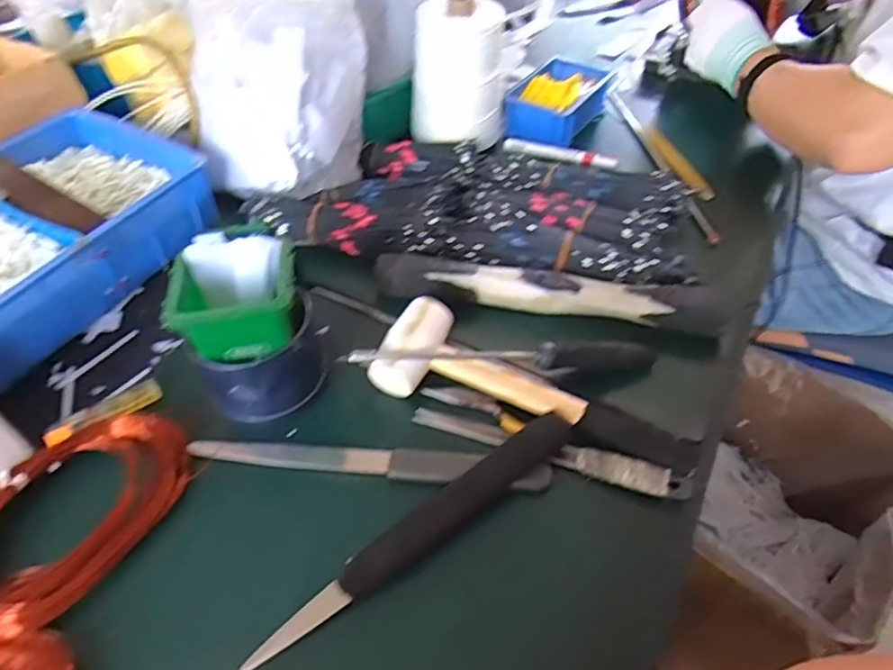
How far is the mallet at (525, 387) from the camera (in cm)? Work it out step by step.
Opposite edges: (401, 312), (687, 475)
Actual size ≈ 26.4 cm
Apparent size = sqrt((687 - 401)^2 + (475 - 312)^2) = 329 px
Focal length ≈ 580 px
Depth = focal length * actual size / apparent size = 580 * 26.4 / 329 = 46.5 cm
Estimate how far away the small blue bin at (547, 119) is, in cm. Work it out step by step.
Opposite edges: (503, 102), (604, 102)
Actual size ≈ 13.3 cm
Apparent size = 604 - 503 = 101 px
Depth = focal length * actual size / apparent size = 580 * 13.3 / 101 = 76.4 cm
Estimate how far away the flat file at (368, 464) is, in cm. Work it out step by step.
Opposite edges: (189, 446), (550, 478)
Actual size ≈ 27.6 cm
Apparent size = sqrt((550 - 189)^2 + (478 - 446)^2) = 362 px
Depth = focal length * actual size / apparent size = 580 * 27.6 / 362 = 44.2 cm
